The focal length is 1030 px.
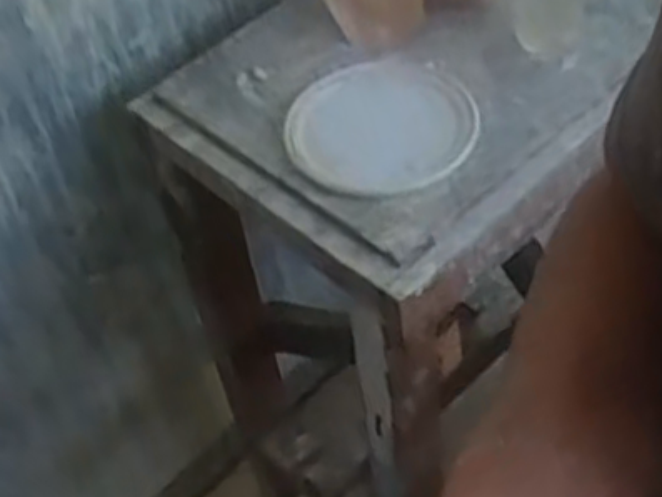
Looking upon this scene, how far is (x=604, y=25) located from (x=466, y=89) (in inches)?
6.70

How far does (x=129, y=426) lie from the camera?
144.1 centimetres

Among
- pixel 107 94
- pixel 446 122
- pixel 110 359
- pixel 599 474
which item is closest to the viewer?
pixel 599 474

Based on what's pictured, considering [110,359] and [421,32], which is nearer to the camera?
[421,32]

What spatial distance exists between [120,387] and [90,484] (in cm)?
14.8

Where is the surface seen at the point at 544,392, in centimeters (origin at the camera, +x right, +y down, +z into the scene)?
(7.6, 5.1, 36.1)

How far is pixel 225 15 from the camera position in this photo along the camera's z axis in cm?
120.6

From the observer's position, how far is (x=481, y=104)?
993 mm

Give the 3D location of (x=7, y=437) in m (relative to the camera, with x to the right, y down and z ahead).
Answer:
(-0.397, 0.233, 1.295)

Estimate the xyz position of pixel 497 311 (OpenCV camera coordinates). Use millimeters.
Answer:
(247, 92, 1507)

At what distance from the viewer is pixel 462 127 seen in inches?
38.22

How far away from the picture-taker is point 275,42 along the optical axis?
107.1cm

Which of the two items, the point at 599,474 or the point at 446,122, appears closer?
the point at 599,474

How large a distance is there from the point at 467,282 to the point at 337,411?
940mm

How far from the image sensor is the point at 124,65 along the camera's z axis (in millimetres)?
1137

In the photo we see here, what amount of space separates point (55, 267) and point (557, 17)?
2.086 ft

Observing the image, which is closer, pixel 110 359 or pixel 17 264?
pixel 17 264

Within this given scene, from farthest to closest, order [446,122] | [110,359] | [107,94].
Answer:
1. [110,359]
2. [107,94]
3. [446,122]

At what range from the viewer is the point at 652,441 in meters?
0.37

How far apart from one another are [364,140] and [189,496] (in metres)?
0.89

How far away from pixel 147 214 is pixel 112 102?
17.0 cm

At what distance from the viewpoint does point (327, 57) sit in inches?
41.41

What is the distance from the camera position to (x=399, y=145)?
0.95 metres
